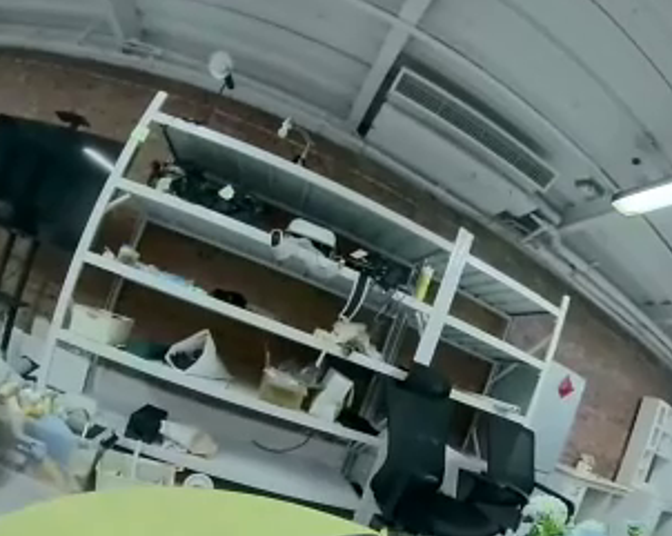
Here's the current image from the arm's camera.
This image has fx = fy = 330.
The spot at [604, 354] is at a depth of 341.5cm.
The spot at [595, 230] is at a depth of 300.1cm.
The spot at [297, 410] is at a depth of 184.2cm.
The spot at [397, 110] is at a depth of 247.1cm.
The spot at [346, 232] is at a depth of 278.2cm.
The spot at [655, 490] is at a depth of 290.3cm.
